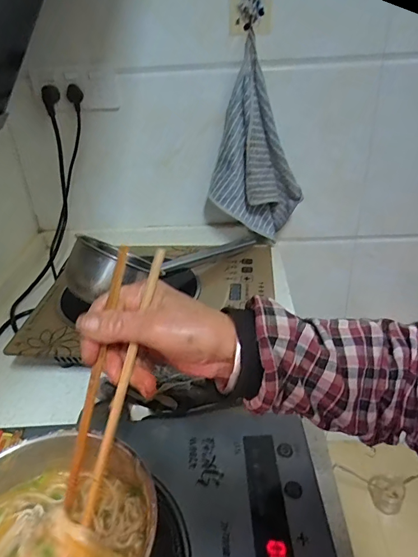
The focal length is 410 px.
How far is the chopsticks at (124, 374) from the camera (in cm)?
31.2
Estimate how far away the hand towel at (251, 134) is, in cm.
90.2
